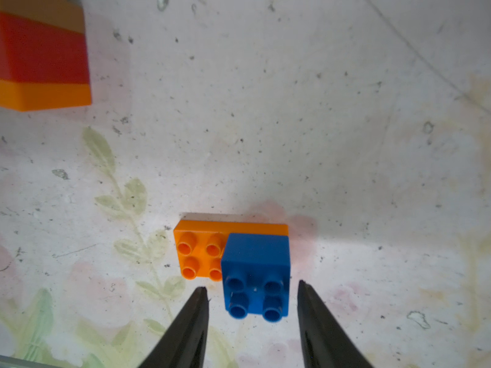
[request] Would you say the orange brick located at x=198, y=251 is less than 7.3 cm from the gripper's fingertips?
[reply] Yes
[request] am I lined up on the blue brick located at x=256, y=254 to within 3 cm
[reply] Yes
[request] Still short of the blue brick located at x=256, y=254 after the jaws advance 2 cm straight ahead?
[reply] No
